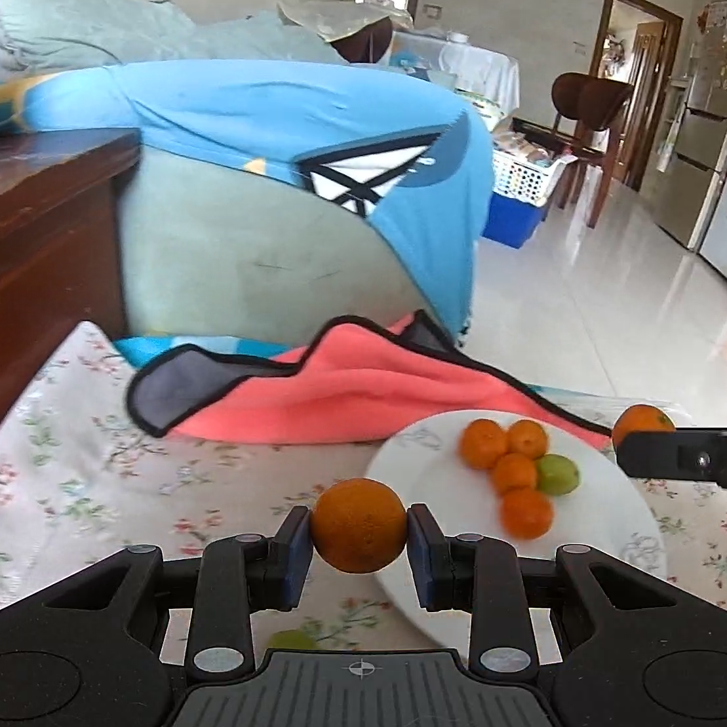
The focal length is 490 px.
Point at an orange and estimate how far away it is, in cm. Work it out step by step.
Position in the image: (360, 524)
Opposite edges: (358, 478), (358, 573)
Size in pixels = 573 - 478 = 95 px
True size ≈ 2.8 cm
Depth = focal length · true size / size in pixels = 490 · 2.8 / 95 = 14.4 cm
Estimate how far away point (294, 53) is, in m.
1.159
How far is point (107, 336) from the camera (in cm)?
39.3
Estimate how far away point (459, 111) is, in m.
0.316
